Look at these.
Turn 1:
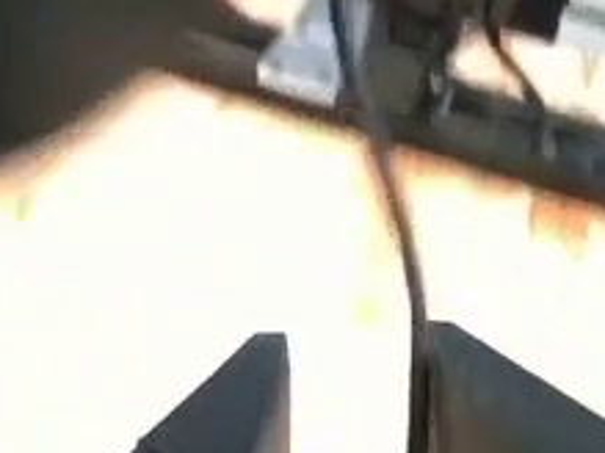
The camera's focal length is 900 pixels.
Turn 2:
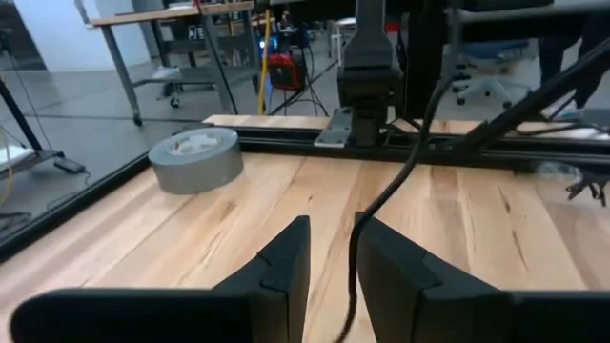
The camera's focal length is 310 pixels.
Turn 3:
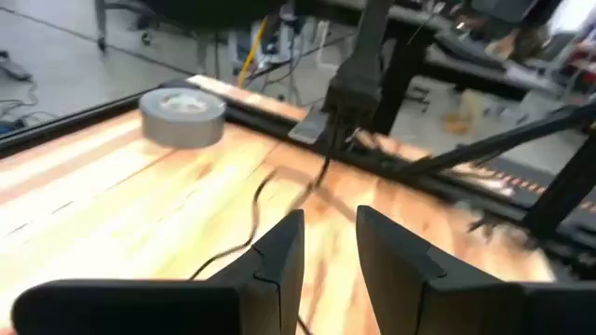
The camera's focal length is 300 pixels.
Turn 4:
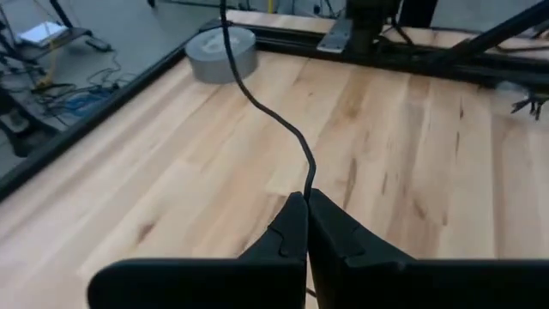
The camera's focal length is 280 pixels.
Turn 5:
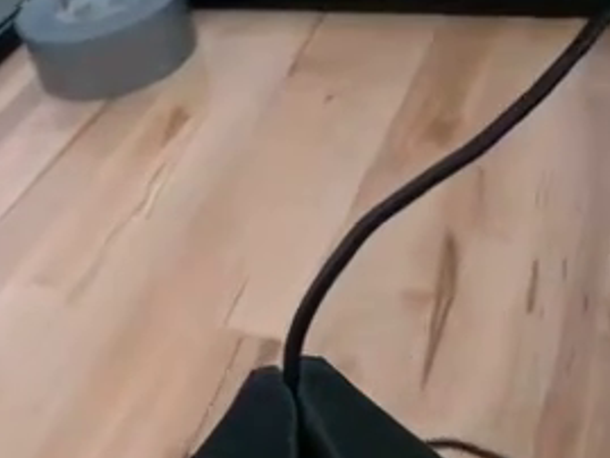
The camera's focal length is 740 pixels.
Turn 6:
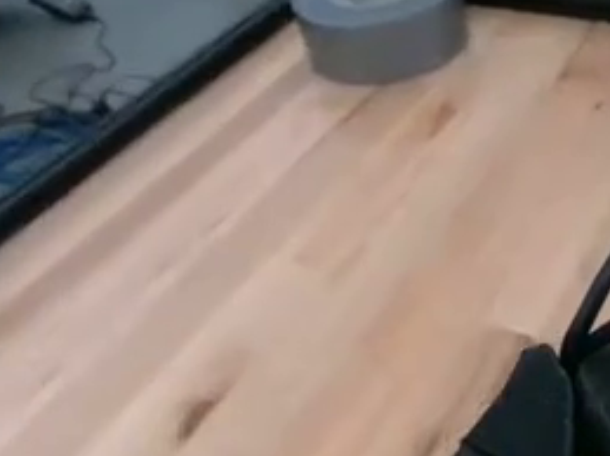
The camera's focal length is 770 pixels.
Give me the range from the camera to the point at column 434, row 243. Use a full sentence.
The camera is separated from the point at column 434, row 243 by 0.445 meters.
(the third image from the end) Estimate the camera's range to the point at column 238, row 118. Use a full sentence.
Measured from the camera, the point at column 238, row 118 is 0.452 meters away.
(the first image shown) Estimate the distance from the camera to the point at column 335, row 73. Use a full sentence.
Measured from the camera, the point at column 335, row 73 is 0.555 meters away.
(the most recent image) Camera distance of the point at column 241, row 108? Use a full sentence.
Along the camera's viewing axis, the point at column 241, row 108 is 0.615 meters out.
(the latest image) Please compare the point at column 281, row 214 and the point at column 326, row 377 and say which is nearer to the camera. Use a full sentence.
When the point at column 281, row 214 and the point at column 326, row 377 are compared by distance to the camera, the closer is the point at column 326, row 377.
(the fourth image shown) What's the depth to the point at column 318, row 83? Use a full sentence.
Looking through the camera, the point at column 318, row 83 is about 0.497 meters away.
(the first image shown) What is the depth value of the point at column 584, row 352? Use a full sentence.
Looking through the camera, the point at column 584, row 352 is about 0.449 meters away.
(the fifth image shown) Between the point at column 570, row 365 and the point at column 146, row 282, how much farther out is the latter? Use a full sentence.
Seen from the camera, the point at column 146, row 282 lies further off than the point at column 570, row 365 by about 0.068 meters.
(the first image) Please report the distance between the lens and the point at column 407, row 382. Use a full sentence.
Along the camera's viewing axis, the point at column 407, row 382 is 0.414 meters out.
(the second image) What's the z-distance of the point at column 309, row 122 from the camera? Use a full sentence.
The range from the camera to the point at column 309, row 122 is 0.630 meters.
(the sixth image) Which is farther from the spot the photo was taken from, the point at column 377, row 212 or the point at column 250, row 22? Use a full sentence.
Depth comparison of the point at column 377, row 212 and the point at column 250, row 22: the farther is the point at column 250, row 22.
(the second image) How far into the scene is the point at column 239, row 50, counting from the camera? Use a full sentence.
From the lens, the point at column 239, row 50 is about 2.992 meters away.
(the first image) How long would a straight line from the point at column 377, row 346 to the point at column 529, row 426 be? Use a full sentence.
The straight-line distance between the point at column 377, row 346 and the point at column 529, row 426 is 0.354 meters.
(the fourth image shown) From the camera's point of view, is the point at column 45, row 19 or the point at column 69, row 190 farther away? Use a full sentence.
In terms of distance to the camera, between the point at column 69, row 190 and the point at column 45, row 19 the larger belongs to the point at column 45, row 19.
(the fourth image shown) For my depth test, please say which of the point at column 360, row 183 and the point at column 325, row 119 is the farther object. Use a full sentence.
Out of the point at column 360, row 183 and the point at column 325, row 119, the one further from the camera is the point at column 325, row 119.
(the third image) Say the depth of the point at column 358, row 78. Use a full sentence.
Relative to the camera, the point at column 358, row 78 sits at a depth of 0.475 meters.
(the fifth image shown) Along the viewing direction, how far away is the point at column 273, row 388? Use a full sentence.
Seen from the camera, the point at column 273, row 388 lies at a depth of 0.094 meters.
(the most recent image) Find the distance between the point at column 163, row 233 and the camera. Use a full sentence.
The picture puts the point at column 163, row 233 at a depth of 0.521 meters.
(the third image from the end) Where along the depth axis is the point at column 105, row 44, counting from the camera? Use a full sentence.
The picture puts the point at column 105, row 44 at a depth of 2.292 meters.
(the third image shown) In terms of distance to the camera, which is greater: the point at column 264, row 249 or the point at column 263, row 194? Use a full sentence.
Out of the point at column 264, row 249 and the point at column 263, row 194, the one further from the camera is the point at column 263, row 194.
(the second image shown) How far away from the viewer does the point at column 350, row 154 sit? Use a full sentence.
As far as I can tell, the point at column 350, row 154 is 0.486 meters from the camera.
